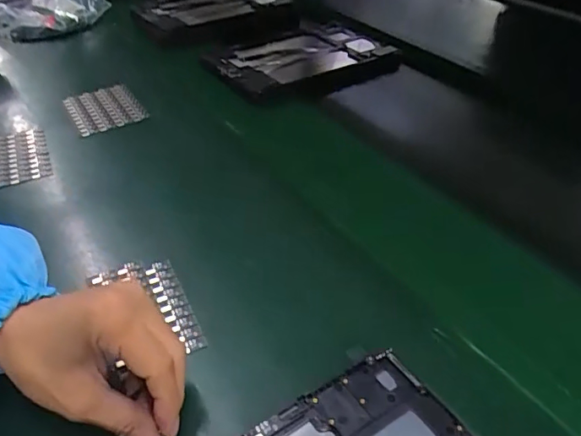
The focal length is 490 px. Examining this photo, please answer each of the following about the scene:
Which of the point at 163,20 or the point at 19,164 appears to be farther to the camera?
the point at 163,20

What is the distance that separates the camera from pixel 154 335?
10.13 inches

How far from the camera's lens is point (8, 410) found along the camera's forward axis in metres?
0.297

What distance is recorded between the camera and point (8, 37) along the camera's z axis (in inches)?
29.74

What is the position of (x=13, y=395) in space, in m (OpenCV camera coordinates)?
(-0.176, 0.113, 0.301)

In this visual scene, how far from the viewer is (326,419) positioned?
0.267m

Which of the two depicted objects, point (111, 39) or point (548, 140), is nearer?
point (111, 39)

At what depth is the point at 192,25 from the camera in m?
0.790

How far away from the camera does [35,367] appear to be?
248 mm

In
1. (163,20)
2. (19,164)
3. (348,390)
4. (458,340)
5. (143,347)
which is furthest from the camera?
(163,20)

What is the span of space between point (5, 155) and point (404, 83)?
1.734 ft

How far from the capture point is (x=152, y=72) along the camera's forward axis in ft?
2.575

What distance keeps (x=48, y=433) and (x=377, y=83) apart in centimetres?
59.1

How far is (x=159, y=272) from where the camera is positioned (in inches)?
14.91

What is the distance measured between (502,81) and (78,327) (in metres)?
0.777

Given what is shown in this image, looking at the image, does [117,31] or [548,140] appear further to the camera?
[548,140]

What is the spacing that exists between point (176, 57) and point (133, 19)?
0.136 m

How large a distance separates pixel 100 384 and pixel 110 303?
45 millimetres

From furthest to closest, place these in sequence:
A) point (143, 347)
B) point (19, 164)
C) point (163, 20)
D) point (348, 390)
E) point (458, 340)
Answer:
point (163, 20) > point (19, 164) > point (458, 340) > point (348, 390) > point (143, 347)

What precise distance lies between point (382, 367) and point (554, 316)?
0.435 ft

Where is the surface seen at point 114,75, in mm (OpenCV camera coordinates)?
(-308, -249, 844)

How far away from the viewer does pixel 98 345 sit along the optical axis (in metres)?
0.244

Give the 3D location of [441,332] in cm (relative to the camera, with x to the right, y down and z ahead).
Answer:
(10.1, 7.7, 34.2)
